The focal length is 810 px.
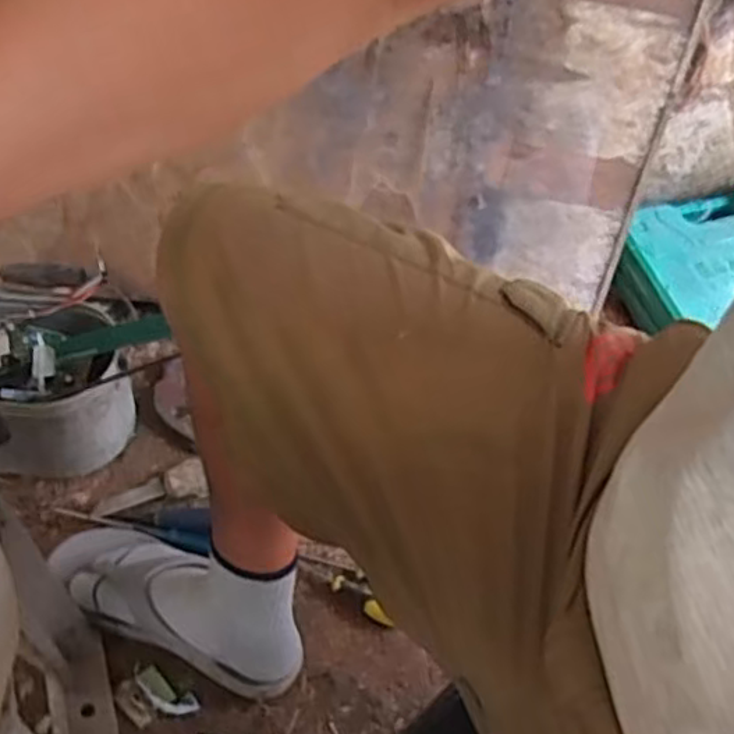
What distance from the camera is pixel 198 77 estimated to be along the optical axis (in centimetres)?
25.1

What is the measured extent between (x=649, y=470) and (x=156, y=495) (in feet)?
2.24

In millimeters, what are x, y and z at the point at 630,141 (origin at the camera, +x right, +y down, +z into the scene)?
(311, -274, 1030)

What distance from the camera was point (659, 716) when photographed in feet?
0.96

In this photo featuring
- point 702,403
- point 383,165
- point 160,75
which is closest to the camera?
point 160,75

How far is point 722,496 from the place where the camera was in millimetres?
262

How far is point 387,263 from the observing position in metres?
0.48

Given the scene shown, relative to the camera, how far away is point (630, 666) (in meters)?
0.31

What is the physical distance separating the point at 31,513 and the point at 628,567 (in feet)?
2.45

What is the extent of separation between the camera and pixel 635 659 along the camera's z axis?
1.005 ft

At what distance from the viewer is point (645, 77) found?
99.3 centimetres

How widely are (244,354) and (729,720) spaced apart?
1.003 ft

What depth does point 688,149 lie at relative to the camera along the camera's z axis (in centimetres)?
125.8

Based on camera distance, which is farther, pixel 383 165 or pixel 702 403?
pixel 383 165

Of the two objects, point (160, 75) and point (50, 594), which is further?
point (50, 594)

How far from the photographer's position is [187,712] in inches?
30.52

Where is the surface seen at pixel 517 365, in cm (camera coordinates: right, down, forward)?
(8.0, -0.1, 46.2)

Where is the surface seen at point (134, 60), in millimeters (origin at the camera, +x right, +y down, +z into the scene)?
(-71, -92, 238)

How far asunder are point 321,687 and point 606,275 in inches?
25.11

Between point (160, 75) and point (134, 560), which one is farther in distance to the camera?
point (134, 560)

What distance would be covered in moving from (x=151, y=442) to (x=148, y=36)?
0.77 m

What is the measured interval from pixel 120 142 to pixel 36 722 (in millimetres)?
682

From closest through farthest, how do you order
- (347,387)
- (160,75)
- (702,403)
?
1. (160,75)
2. (702,403)
3. (347,387)
